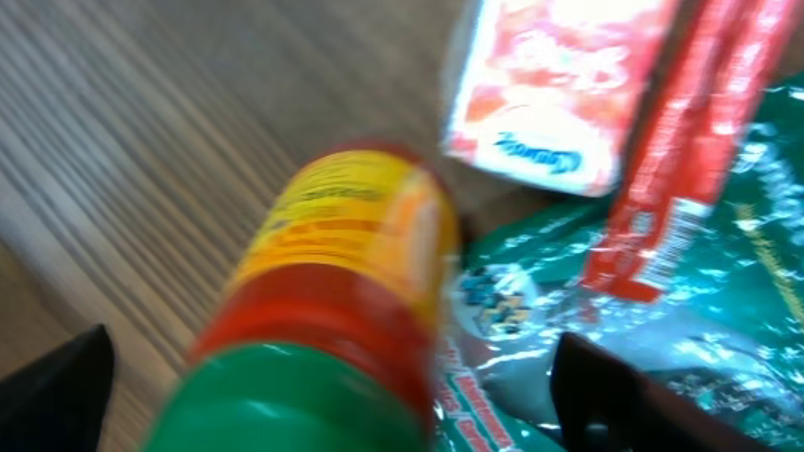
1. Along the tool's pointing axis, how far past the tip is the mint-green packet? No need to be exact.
0.07 m in the pointing direction.
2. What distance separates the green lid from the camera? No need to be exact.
I'd say 0.06 m.
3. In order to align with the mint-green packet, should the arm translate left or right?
Right, I think.
